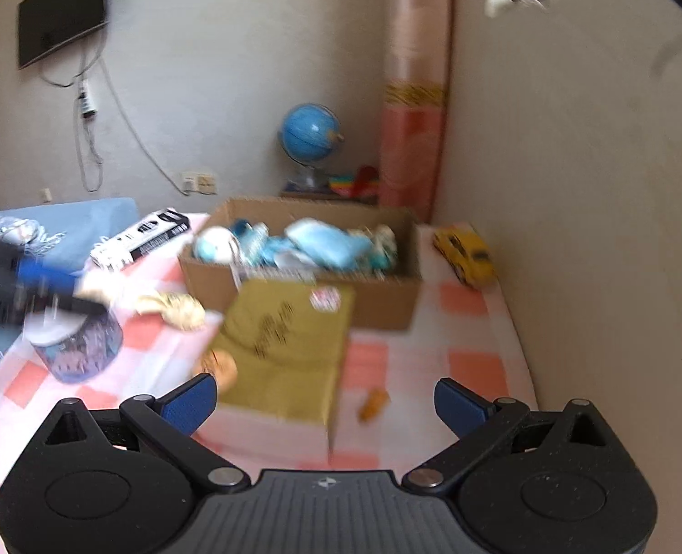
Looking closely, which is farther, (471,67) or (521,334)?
(471,67)

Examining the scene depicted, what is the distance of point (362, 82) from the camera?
3.521 feet

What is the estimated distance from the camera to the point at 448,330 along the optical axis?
1.058 ft

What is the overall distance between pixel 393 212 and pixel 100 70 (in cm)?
156.3

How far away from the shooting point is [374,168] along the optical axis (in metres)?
1.242

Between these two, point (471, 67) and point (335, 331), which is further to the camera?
point (471, 67)

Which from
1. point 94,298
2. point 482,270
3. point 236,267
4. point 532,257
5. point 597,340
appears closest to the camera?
point 94,298

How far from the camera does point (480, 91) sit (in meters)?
0.489

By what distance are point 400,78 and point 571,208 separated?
61.3 cm

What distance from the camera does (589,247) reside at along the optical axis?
0.696ft

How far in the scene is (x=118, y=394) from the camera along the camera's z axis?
0.783ft

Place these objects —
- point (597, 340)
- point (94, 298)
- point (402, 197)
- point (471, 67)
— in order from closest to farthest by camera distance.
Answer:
1. point (94, 298)
2. point (597, 340)
3. point (471, 67)
4. point (402, 197)

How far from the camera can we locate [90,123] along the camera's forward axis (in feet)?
3.828

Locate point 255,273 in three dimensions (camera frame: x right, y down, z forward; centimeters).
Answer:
(-7.5, -0.4, 28.9)

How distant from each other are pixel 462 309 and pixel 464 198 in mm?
321

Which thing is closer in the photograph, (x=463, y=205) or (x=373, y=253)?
(x=373, y=253)

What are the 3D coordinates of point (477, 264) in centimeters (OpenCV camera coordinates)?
(16.1, -1.6, 37.8)

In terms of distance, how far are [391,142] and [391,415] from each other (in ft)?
2.398

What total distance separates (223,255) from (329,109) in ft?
3.401

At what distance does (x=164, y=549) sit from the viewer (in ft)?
0.102

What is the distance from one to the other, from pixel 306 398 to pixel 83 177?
1839 mm

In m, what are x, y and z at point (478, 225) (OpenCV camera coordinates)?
(0.218, -0.083, 0.505)

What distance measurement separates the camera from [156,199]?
1.407m
